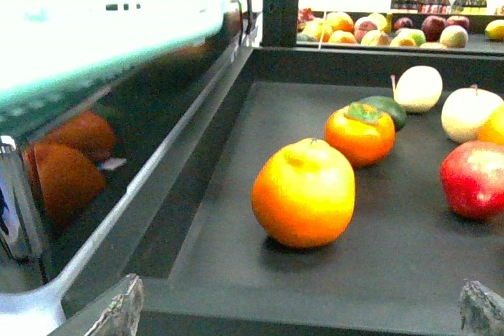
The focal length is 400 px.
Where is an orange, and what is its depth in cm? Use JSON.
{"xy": [302, 195], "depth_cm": 31.2}
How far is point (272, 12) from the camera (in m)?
0.806
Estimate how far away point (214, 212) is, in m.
0.394
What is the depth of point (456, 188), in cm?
37.7
